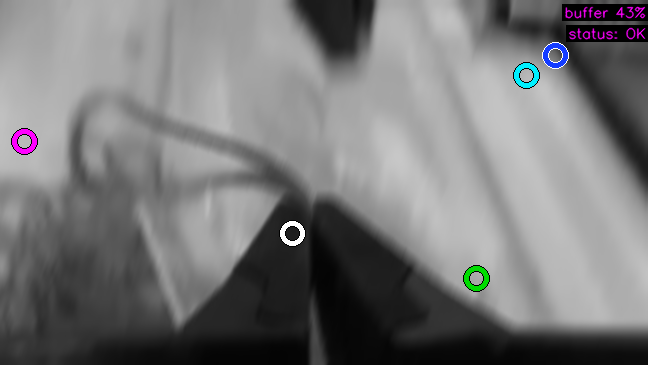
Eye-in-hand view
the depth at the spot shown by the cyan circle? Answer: roughly 538 mm
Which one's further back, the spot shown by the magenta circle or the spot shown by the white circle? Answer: the spot shown by the magenta circle
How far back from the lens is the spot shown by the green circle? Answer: roughly 383 mm
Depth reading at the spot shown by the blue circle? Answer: roughly 573 mm
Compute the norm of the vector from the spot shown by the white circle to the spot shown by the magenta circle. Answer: roughly 321 mm
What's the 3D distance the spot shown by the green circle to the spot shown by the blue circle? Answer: roughly 308 mm
